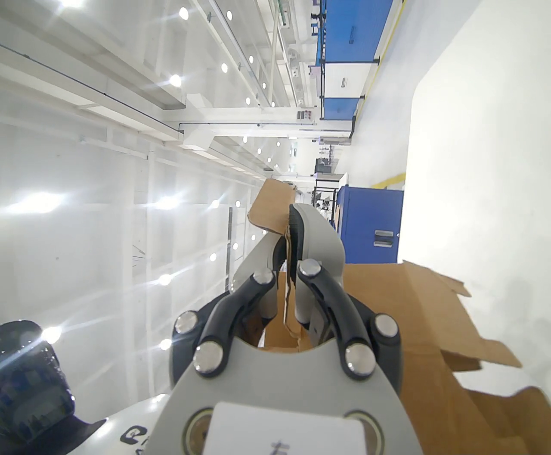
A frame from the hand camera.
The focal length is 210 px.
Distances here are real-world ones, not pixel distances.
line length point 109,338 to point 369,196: 15.7 ft
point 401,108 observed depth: 8.8 ft
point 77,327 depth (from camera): 9.6 ft
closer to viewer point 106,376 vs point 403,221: Point 403,221
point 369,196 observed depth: 4.4 ft
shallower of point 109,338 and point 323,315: Point 323,315
